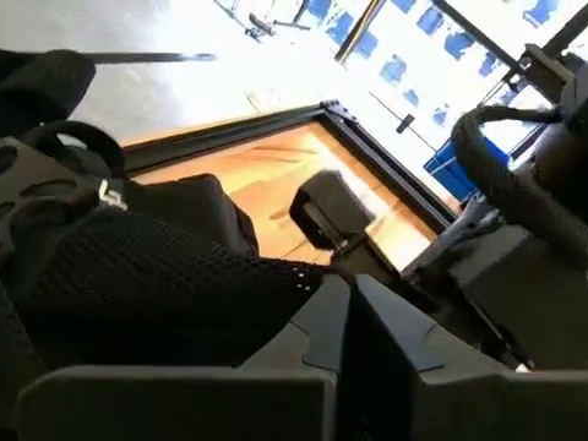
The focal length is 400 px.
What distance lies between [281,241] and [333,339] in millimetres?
345

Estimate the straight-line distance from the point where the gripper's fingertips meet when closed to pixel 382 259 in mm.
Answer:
79

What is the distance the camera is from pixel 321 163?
22.17 inches

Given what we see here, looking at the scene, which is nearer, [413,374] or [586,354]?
[413,374]

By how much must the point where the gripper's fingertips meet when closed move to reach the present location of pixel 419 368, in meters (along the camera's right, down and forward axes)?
(0.003, 0.002, -0.051)

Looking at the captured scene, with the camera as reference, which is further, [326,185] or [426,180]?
[426,180]

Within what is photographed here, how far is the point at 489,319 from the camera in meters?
0.15

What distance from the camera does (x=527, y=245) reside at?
14.3cm

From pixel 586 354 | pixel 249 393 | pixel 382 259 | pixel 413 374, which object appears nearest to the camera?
pixel 249 393

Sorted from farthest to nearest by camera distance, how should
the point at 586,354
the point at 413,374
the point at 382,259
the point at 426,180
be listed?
the point at 426,180, the point at 382,259, the point at 586,354, the point at 413,374

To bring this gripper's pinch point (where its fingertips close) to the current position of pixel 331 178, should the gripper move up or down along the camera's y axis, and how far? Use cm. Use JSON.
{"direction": "up", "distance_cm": 4.0}

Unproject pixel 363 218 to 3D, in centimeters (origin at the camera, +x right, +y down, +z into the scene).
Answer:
(3.2, -0.1, 18.1)

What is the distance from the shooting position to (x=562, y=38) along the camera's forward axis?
3.293 feet

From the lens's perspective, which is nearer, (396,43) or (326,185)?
(326,185)

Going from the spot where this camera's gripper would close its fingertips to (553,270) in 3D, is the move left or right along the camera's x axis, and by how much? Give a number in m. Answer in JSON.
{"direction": "right", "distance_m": 0.079}

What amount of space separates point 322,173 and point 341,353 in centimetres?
13.0

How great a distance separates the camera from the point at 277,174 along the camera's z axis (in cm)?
48.8

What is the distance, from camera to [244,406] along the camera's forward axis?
35 millimetres

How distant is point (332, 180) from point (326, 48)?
332.6 centimetres

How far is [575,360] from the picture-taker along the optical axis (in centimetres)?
13.2

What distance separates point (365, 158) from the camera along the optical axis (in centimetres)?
63.0

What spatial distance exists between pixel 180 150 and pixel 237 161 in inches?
2.85

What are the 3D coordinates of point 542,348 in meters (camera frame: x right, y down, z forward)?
(0.089, 0.046, 0.137)

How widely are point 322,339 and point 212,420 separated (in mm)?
34

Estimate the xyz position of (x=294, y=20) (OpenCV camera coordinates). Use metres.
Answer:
(0.009, -1.588, 3.146)

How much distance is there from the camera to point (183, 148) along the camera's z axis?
0.42 m

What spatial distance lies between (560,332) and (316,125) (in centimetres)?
54.1
